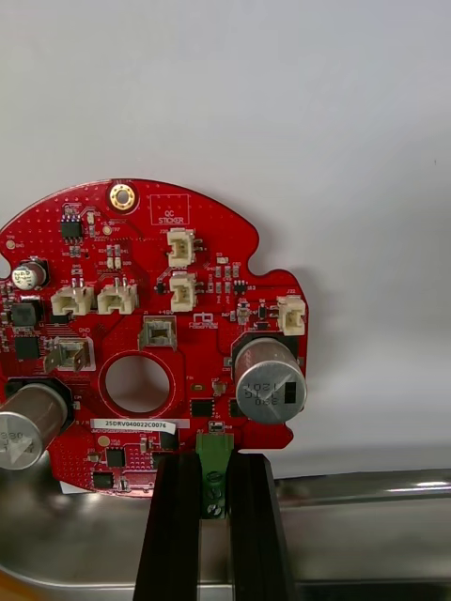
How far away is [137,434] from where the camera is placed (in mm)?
106

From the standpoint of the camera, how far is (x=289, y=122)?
0.306 ft

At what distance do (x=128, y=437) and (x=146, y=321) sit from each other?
3.6 cm

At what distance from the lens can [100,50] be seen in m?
0.092

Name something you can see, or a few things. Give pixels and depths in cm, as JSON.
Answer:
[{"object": "round red circuit board", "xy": [150, 235], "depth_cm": 9.0}]

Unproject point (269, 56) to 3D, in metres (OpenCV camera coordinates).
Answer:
(0.013, -0.057, 0.089)

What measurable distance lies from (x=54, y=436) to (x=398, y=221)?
10.7cm

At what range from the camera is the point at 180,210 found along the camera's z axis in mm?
89

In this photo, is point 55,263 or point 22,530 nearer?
point 55,263

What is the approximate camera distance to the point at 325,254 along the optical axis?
0.103 metres

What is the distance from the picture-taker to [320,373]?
0.374 feet

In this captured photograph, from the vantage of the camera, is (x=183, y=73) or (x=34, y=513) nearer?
(x=183, y=73)

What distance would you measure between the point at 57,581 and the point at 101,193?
0.121 metres

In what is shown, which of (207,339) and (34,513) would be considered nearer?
(207,339)

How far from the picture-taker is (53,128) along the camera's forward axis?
0.098 metres

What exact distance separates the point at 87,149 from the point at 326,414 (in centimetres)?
10.6

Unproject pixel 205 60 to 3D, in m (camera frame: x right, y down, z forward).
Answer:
(-0.003, -0.057, 0.090)

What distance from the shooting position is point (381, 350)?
110 mm
